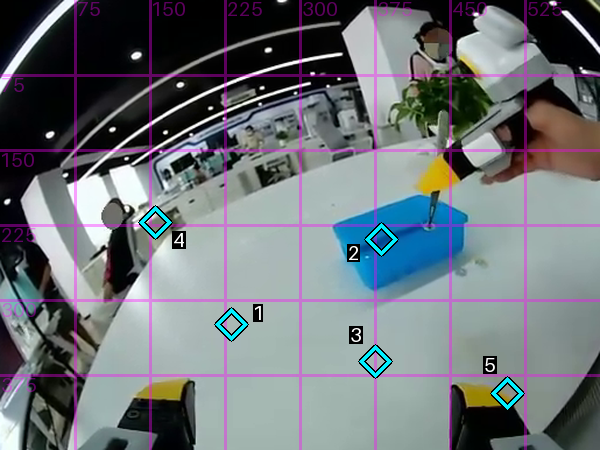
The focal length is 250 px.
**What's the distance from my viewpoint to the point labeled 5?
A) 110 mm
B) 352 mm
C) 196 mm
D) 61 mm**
A)

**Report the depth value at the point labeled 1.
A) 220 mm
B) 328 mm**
B)

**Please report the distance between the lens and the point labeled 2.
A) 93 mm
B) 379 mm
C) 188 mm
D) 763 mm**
B)

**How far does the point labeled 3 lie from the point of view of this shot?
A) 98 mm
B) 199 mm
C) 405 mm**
B)

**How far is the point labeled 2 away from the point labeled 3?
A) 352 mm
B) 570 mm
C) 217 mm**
C)

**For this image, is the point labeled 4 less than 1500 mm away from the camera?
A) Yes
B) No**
B)

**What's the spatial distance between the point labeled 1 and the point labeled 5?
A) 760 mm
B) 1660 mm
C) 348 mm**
C)

